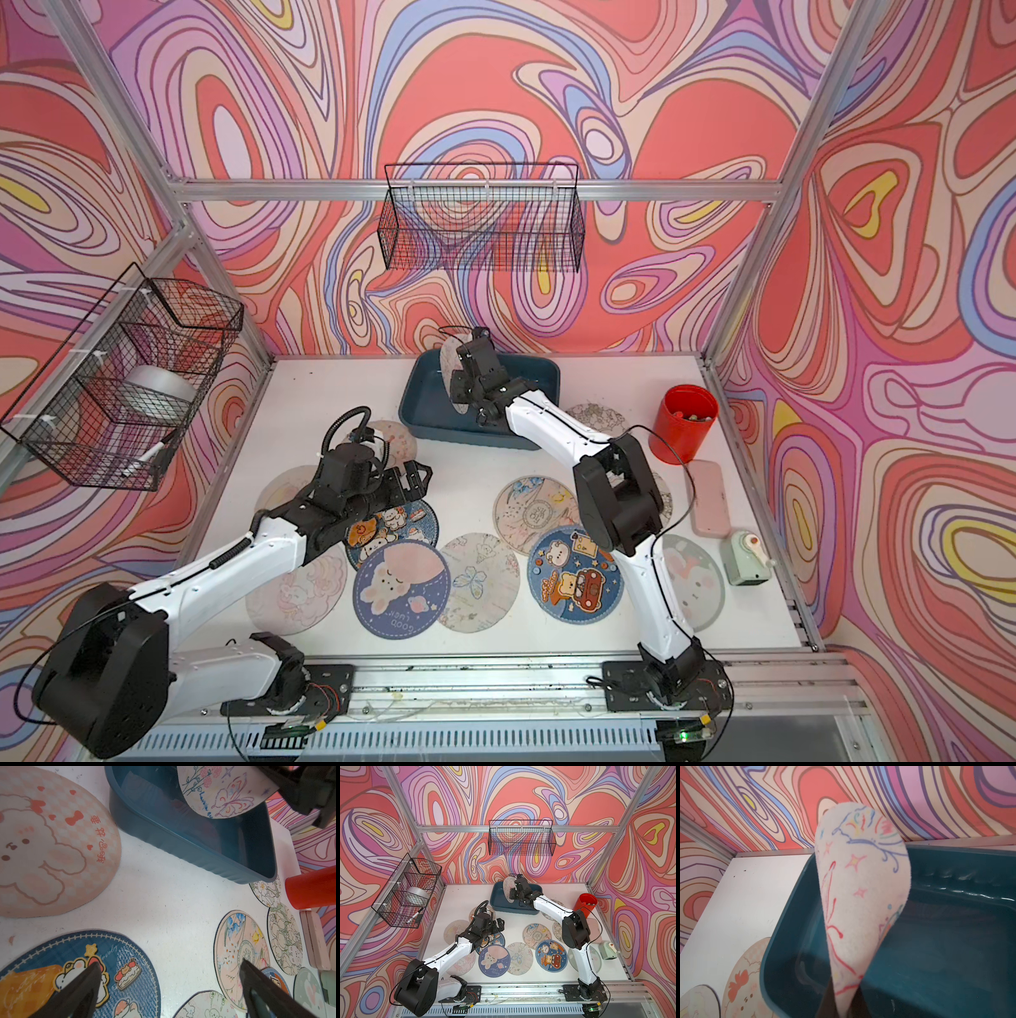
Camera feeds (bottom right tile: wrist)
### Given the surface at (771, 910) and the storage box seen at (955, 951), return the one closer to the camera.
the storage box seen at (955, 951)

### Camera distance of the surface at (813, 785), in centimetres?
26 centimetres

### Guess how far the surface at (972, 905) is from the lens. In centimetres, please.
21 centimetres

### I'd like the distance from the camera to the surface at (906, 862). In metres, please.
0.07 metres

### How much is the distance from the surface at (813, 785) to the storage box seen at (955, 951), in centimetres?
34 centimetres

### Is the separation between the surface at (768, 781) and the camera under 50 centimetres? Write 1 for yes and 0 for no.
1

